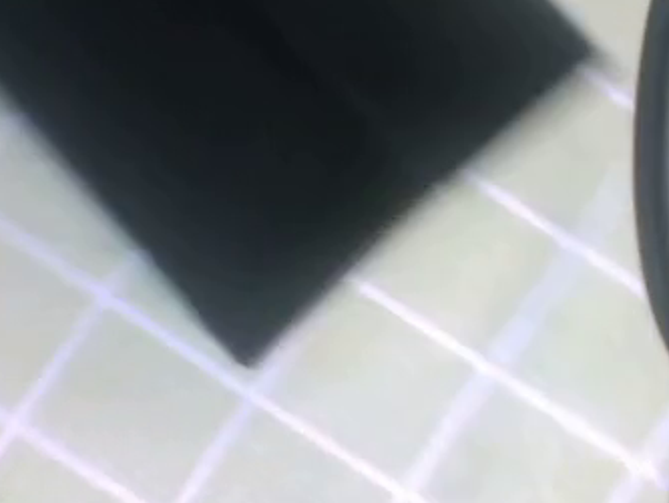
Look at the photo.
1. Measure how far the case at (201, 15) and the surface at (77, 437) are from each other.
About 0.116 m
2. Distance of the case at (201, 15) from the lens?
About 0.293 m
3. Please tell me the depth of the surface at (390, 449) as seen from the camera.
About 0.322 m
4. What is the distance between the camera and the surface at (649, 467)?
About 0.321 m
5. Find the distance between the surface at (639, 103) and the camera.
About 0.320 m
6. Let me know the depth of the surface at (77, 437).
About 0.324 m
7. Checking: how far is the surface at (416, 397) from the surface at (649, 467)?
About 0.064 m
